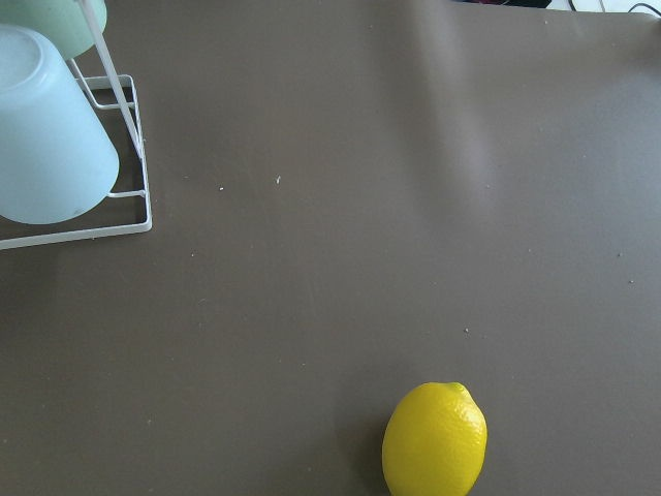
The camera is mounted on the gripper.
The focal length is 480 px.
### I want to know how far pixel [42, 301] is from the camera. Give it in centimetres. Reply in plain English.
Close to 33.7 cm.

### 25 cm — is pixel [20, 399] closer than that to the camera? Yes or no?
No

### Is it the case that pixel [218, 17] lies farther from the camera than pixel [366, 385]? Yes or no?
Yes

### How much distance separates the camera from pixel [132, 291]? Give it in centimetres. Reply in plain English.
The depth is 35.1 cm.

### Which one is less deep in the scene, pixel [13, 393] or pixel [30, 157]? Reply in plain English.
The nearer one is pixel [30, 157].

